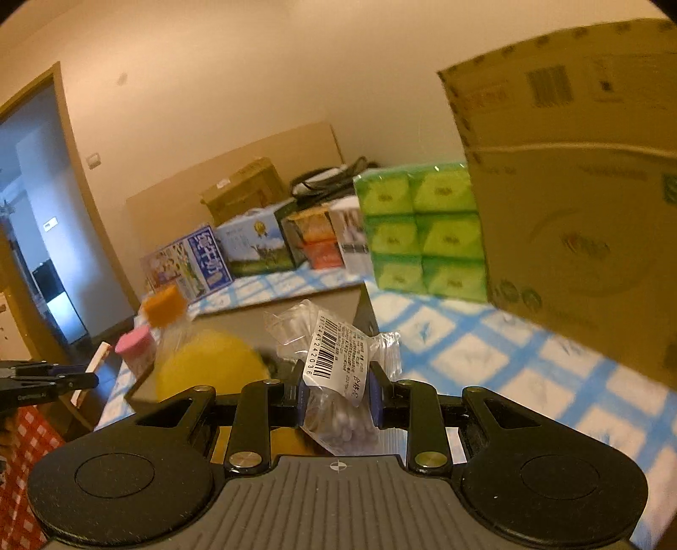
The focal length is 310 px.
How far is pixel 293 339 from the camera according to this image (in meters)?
0.15

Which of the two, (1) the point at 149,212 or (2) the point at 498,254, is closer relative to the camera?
(2) the point at 498,254

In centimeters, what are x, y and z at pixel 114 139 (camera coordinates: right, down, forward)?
(-131.5, -90.1, 135.1)

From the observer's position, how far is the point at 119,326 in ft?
8.59

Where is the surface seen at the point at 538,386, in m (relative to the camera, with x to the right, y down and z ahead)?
(0.248, 0.116, 0.325)

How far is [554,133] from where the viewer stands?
253mm

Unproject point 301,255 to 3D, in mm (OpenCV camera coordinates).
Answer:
(-119, -120, 1016)

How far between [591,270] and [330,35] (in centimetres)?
170.2

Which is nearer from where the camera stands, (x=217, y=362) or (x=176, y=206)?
(x=217, y=362)

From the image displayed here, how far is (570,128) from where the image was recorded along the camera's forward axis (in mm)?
231

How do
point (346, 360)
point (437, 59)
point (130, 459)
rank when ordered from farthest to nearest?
1. point (437, 59)
2. point (346, 360)
3. point (130, 459)

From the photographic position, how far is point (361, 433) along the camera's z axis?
12.8 cm

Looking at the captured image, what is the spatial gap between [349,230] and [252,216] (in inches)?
14.89

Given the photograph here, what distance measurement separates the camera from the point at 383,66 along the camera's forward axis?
1.13 m

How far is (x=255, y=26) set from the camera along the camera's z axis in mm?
1428

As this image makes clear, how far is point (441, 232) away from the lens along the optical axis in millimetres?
530

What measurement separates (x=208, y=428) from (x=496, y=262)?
48.4 cm

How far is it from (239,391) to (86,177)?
78.21 inches

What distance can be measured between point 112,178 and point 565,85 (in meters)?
2.02

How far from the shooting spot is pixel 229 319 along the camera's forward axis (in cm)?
56.3

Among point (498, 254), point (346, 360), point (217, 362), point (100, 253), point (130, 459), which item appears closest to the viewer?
point (130, 459)

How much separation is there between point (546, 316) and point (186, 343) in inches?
17.86

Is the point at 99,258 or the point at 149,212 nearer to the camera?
the point at 149,212
